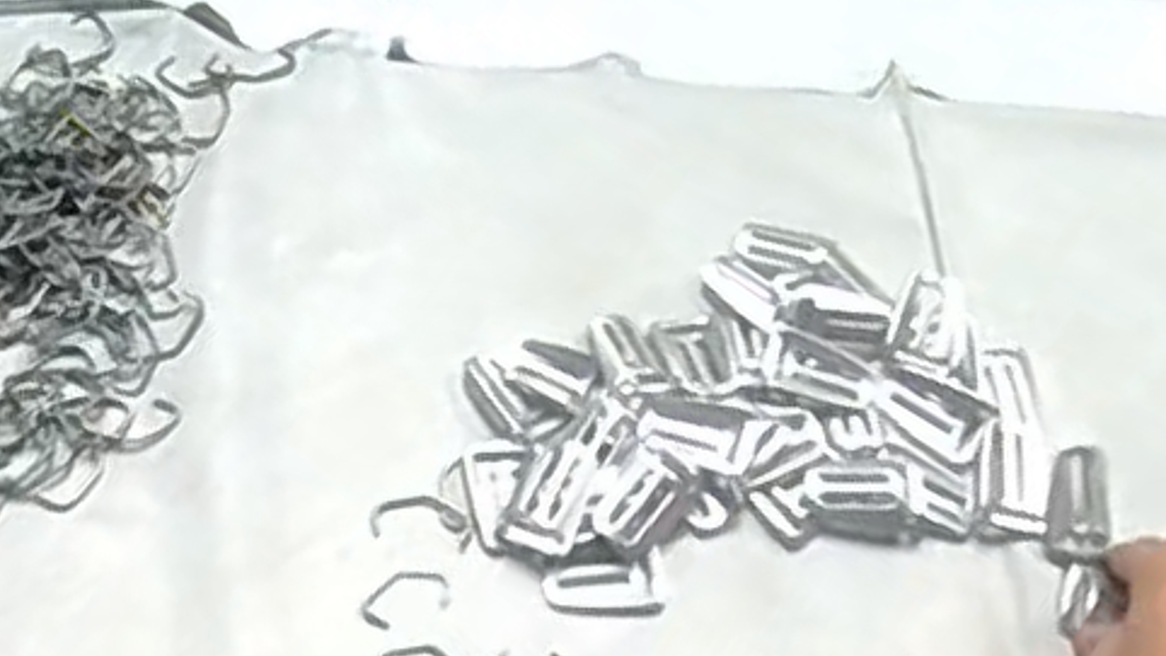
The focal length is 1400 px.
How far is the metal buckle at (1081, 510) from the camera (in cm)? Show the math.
Edges: (1077, 445), (1077, 558)
Real size ≈ 4.0 cm
Apparent size = 558 − 445 = 113 px
Distance = focal length × real size ÷ apparent size = 1400 × 4.0 ÷ 113 = 49.6 cm
